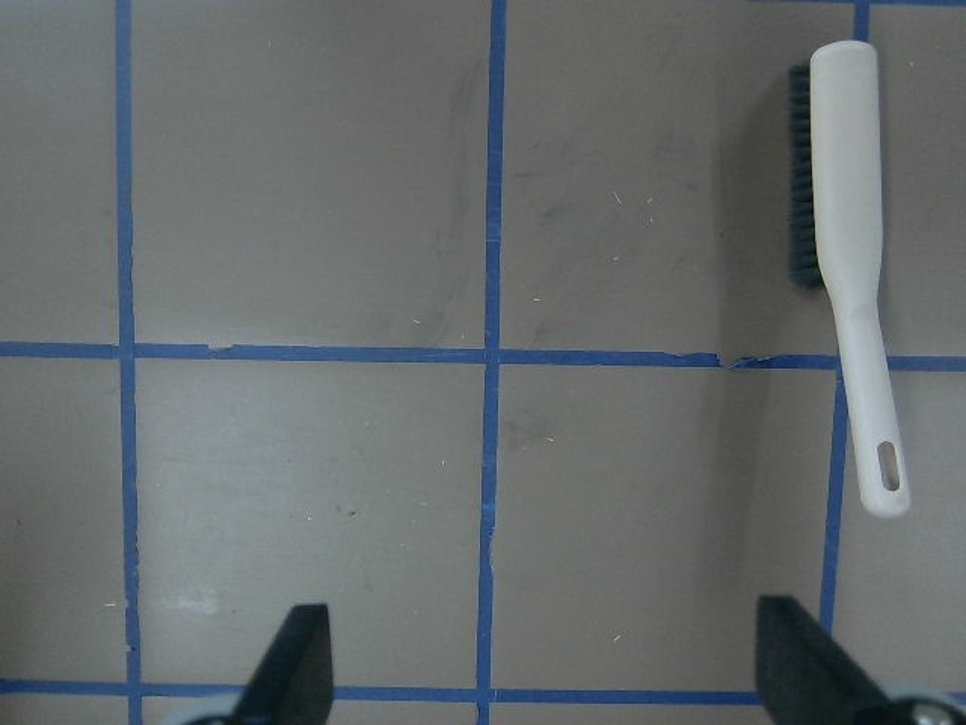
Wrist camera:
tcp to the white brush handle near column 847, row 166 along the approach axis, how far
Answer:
26.7 centimetres along the approach axis.
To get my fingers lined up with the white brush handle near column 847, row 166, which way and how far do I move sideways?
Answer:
About 19.7 centimetres right.
